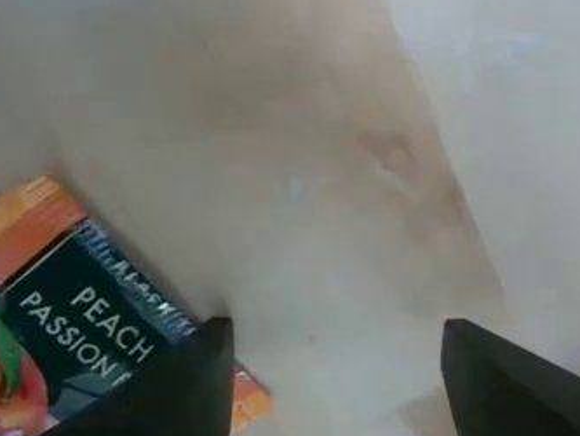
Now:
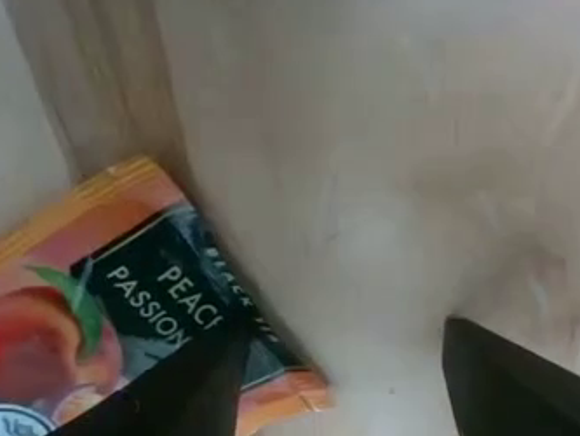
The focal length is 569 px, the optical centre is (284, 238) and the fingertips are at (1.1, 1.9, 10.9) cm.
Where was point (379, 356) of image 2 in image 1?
[286, 300]
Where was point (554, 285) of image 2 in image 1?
[403, 165]
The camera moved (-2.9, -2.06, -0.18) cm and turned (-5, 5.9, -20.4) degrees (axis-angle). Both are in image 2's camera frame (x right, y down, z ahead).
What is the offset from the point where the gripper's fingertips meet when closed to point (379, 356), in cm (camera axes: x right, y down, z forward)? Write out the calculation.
In image 1: (286, 300)
Lens distortion: small
Corrected for the turn = (286, 300) rotated by (5, -5.9, 20.4) degrees = (216, 238)
Shift in x = 216 - 379 = -163 px
Pixels from centre = 216 - 284 = -68 px
Depth = (focal length * move right - pixels from centre * move ahead) / shift = (569 * (-2.9) - (-68) * (-0.18)) / (-163) = (-1650.1 - 12.24) / (-163) = -1662.34 / (-163) = 10.2 cm
Right of the camera = (x - centre x) * depth / focal length = (379 - 284) * 10.2 / 569 = 1.7 cm
Down from the camera = (y - centre y) * depth / focal length = (356 - 238) * 10.2 / 569 = 2.1 cm
From the fingertips = (right, down, depth) - fingertips = (1.7, 2.1, 10.2) - (1.1, 1.9, 10.9) = (0.6, 0.2, -0.7) cm
Would the fingertips close on that exact spot? yes
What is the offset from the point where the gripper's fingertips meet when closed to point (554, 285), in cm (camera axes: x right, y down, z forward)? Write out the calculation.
In image 1: (403, 165)
Lens distortion: small
Corrected for the turn = (403, 165) rotated by (5, -5.9, 20.4) degrees = (372, 152)
Shift in x = 372 - 554 = -182 px
Pixels from centre = 372 - 284 = 88 px
Depth = (focal length * move right - pixels from centre * move ahead) / shift = (569 * (-2.9) - 88 * (-0.18)) / (-182) = (-1650.1 - (-15.84)) / (-182) = -1634.26 / (-182) = 9.0 cm
Right of the camera = (x - centre x) * depth / focal length = (554 - 284) * 9.0 / 569 = 4.3 cm
Down from the camera = (y - centre y) * depth / focal length = (285 - 238) * 9.0 / 569 = 0.7 cm
From the fingertips = (right, down, depth) - fingertips = (4.3, 0.7, 9.0) - (1.1, 1.9, 10.9) = (3.2, -1.2, -1.9) cm
Would the fingertips close on that exact spot? maybe
